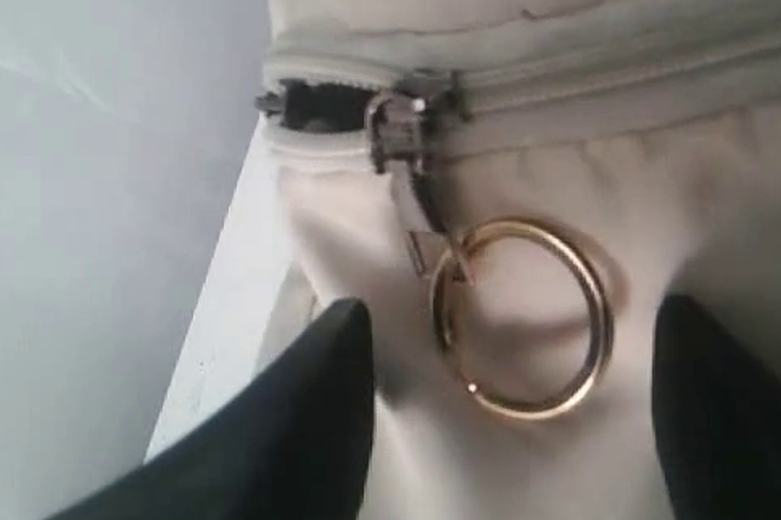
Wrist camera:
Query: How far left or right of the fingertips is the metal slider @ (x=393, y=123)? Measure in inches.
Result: I'd say 0.7 in left.
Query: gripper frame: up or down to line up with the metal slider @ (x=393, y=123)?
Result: Go up.
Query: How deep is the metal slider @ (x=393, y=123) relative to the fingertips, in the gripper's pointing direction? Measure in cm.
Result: Close to 1.0 cm.
